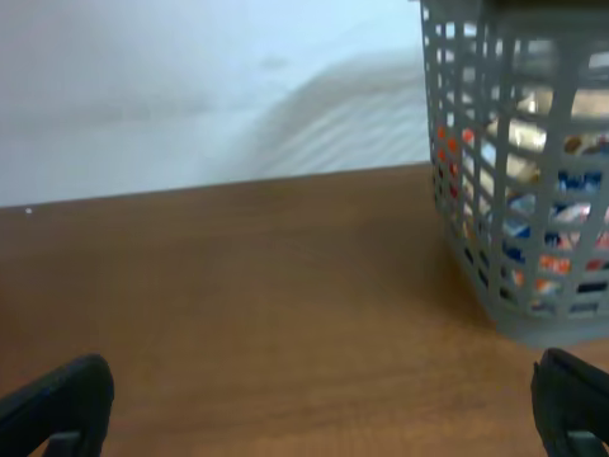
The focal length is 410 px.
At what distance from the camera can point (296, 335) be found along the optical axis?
378 mm

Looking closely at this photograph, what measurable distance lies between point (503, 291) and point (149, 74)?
1.707 ft

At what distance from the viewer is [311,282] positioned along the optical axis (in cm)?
43.7

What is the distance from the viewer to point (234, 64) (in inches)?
22.33

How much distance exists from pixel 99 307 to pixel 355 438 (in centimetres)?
30.4

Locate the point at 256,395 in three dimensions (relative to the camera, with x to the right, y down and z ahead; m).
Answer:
(-0.037, 0.133, 0.330)

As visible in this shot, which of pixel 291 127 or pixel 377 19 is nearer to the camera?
pixel 377 19

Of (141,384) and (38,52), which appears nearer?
(141,384)

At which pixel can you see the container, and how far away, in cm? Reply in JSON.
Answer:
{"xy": [588, 191], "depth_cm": 23.2}

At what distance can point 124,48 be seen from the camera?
1.833 ft

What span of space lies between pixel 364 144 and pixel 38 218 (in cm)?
50.2

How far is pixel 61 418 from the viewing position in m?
0.077

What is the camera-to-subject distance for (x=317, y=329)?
1.247 ft

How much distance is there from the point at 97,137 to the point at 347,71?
37.7 cm

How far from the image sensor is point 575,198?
0.777ft

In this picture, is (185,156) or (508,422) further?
(185,156)

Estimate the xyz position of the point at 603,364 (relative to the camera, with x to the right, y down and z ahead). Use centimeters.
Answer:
(23.6, 10.8, 30.5)

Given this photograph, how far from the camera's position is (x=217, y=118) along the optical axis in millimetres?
610
